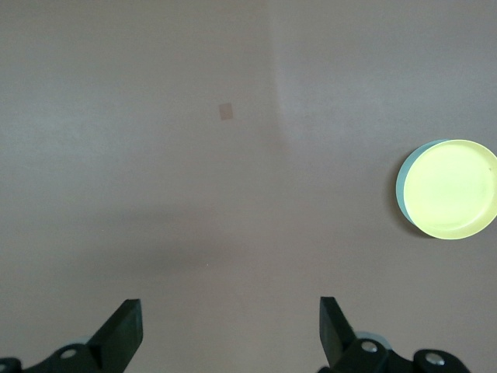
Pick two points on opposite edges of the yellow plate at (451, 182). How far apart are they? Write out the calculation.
Real size ~ 18.7 cm
Edge pixels: (450, 140), (450, 238)
Size in pixels = 238 - 140 = 98 px
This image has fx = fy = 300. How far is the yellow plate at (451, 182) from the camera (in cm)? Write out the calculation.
Depth = focal length * real size / size in pixels = 300 * 18.7 / 98 = 57.2 cm
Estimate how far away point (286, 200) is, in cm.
58.9
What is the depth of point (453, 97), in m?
0.559
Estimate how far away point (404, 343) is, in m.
0.619
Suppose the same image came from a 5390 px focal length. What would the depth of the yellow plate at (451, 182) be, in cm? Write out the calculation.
Depth = focal length * real size / size in pixels = 5390 * 18.7 / 98 = 1028.5 cm
